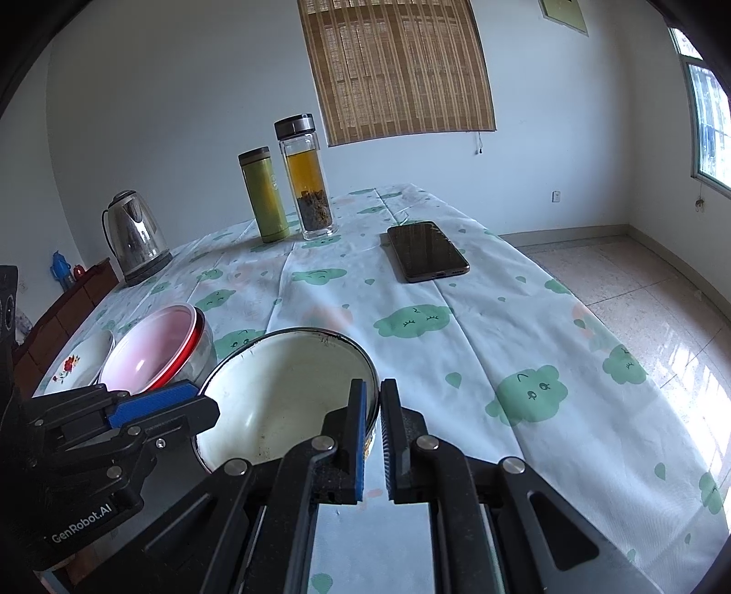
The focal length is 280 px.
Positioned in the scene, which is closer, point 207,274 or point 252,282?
point 252,282

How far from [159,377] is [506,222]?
226.9 centimetres

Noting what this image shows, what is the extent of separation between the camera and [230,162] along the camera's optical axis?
1491mm

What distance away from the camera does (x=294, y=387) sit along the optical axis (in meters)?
0.168

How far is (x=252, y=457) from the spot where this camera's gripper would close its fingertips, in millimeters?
84

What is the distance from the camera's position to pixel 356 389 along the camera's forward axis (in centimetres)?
10.9

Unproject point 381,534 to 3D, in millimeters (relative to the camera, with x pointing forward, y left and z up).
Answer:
(113, -7, -114)

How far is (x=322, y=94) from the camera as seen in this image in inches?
53.55

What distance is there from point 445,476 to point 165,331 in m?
0.267

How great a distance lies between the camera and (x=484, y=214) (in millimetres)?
1863

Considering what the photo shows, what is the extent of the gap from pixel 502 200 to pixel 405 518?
2.184 metres

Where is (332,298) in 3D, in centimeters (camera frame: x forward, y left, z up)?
(30.2, 3.9, 1.8)

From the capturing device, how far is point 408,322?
0.249 meters

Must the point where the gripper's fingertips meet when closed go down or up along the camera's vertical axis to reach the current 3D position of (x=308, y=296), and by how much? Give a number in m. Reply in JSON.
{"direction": "up", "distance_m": 0.057}

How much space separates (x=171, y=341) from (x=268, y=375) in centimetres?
13.4

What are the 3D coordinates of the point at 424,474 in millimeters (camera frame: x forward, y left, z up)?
(71, -16, -46)

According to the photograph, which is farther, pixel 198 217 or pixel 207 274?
pixel 198 217

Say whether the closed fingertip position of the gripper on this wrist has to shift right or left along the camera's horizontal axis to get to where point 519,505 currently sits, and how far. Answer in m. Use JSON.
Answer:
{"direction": "right", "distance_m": 0.036}

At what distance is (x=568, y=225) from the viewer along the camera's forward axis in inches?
76.05

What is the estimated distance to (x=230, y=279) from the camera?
0.399 meters

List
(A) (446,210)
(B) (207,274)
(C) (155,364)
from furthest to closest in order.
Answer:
1. (A) (446,210)
2. (B) (207,274)
3. (C) (155,364)

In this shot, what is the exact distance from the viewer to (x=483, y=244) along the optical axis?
34.9cm

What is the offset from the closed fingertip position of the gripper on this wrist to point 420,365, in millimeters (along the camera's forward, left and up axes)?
(76, -38, -2)

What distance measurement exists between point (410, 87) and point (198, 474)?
2.032 metres

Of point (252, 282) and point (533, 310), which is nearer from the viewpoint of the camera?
point (533, 310)

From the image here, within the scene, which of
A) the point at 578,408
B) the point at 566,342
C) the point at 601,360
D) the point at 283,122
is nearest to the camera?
the point at 578,408

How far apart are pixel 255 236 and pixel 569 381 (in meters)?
0.617
